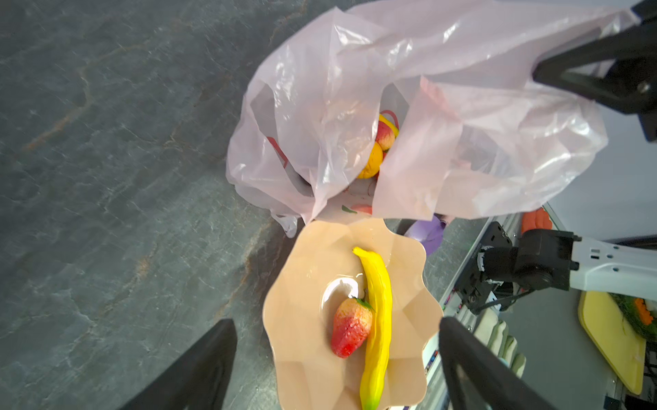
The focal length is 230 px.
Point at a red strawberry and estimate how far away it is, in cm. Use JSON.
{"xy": [350, 328], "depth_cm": 29.1}
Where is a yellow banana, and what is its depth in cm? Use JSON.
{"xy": [377, 319], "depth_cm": 30.3}
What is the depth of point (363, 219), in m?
0.33
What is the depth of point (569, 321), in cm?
55.5
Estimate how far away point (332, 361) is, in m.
0.30
